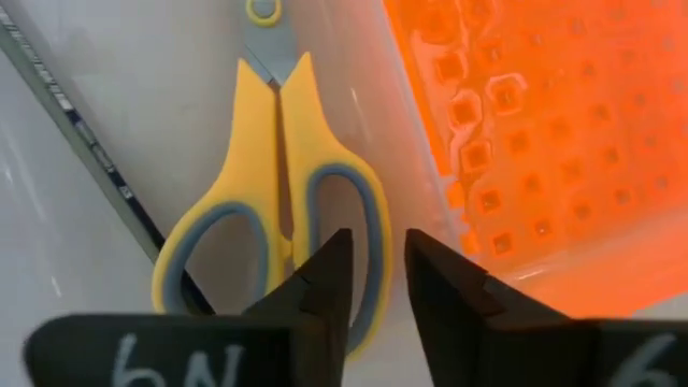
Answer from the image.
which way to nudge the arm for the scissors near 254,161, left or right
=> left
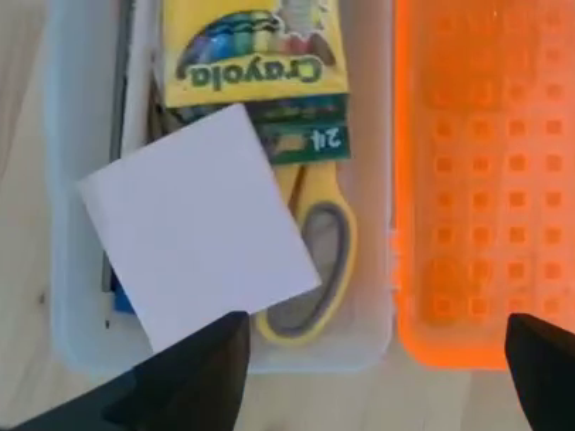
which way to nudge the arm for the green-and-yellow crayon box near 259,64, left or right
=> left
